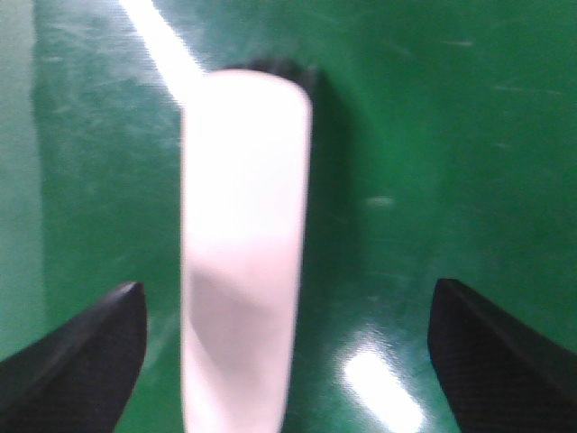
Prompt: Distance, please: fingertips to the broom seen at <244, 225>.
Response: 0.033m.

